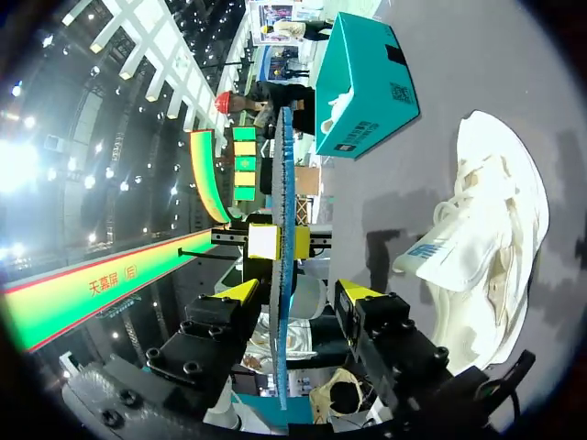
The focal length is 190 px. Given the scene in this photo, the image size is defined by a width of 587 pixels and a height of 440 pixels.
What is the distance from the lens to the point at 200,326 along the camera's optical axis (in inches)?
2.42

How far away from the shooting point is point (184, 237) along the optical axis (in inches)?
259.81

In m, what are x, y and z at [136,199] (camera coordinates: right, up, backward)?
(-4.715, 0.344, -4.239)

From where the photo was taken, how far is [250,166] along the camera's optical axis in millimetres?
7428

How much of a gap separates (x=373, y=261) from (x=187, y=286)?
809.7cm

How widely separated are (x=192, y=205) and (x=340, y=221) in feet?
25.370

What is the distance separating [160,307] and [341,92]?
757.0 centimetres

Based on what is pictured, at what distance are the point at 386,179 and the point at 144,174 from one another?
637.6cm

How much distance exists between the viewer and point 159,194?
525.4 cm

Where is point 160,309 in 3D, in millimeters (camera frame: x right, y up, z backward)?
(-4769, -3437, -4906)

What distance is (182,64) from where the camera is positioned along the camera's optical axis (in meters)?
4.581

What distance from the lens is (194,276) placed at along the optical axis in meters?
6.690

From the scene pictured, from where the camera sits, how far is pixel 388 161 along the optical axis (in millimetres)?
418

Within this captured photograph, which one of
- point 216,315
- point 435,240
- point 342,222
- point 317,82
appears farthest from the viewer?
point 342,222

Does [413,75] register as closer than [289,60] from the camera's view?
Yes

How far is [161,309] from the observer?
4.944 m

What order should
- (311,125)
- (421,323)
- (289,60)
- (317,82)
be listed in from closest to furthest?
(421,323) → (317,82) → (311,125) → (289,60)

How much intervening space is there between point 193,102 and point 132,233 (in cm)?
530.8

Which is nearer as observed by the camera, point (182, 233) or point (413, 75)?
point (413, 75)

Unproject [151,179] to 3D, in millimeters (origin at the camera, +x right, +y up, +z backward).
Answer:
(-4593, 1008, -4823)

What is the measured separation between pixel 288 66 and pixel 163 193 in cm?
636.9

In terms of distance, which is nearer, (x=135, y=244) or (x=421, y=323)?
(x=421, y=323)

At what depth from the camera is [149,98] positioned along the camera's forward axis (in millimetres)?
3787
